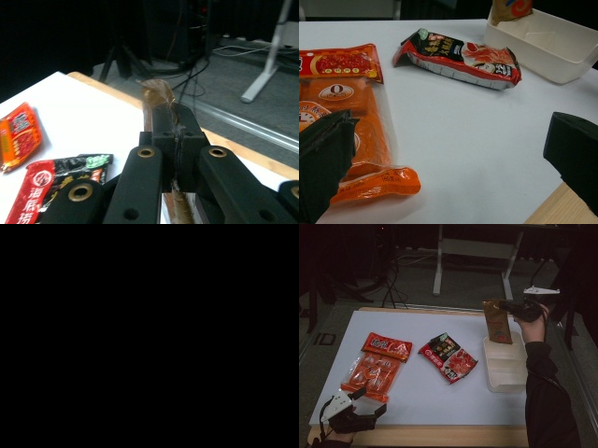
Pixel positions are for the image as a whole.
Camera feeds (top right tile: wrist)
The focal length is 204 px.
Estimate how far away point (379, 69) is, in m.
0.297
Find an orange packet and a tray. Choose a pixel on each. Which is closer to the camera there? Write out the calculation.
Orange packet: at (303, 102), depth ≈ 19.9 cm
Tray: at (555, 46), depth ≈ 48.3 cm
Comparison: 19.9 < 48.3
Closer: orange packet
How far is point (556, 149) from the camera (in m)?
0.078
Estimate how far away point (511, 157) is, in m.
0.224
